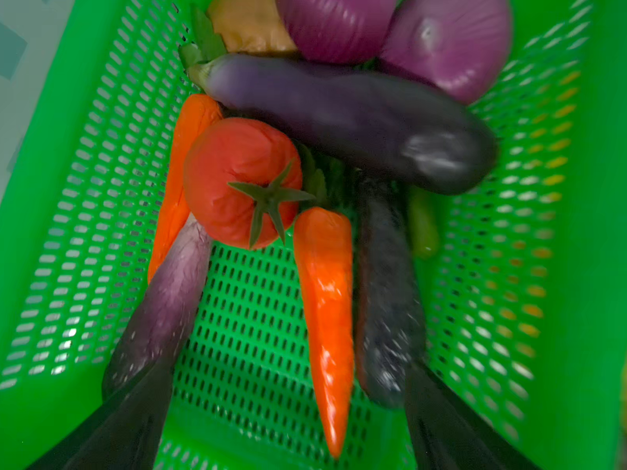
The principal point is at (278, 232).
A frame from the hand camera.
State the position of the orange carrot relative to the fingertips of the gripper as x, y, z values in centimeters, with the camera axes being x right, y down, z forward. (2.7, -0.3, 6.6)
